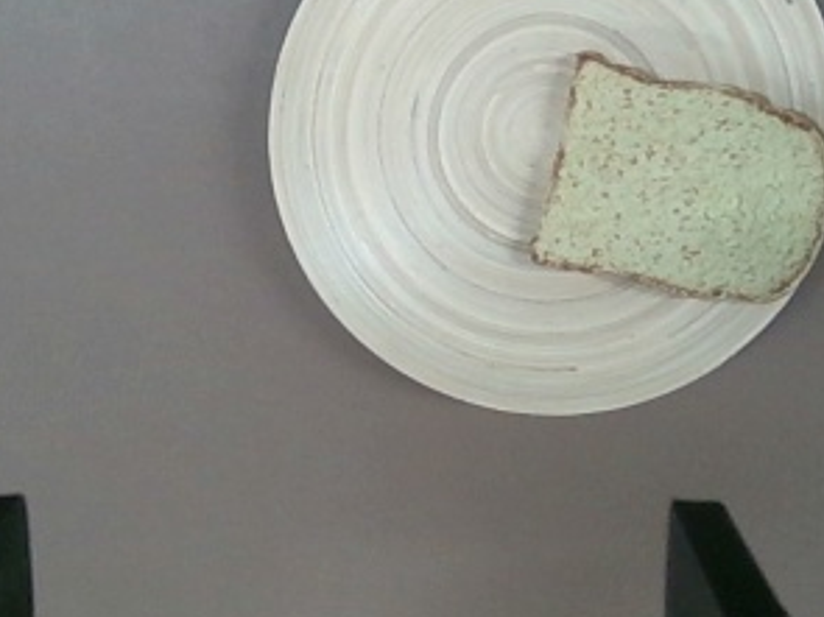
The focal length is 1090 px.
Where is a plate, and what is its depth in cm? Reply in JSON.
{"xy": [448, 18], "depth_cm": 58.5}
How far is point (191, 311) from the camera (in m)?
0.629
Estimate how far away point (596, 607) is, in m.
0.641
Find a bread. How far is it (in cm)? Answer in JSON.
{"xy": [691, 191], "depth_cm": 56.7}
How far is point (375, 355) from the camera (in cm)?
63.1
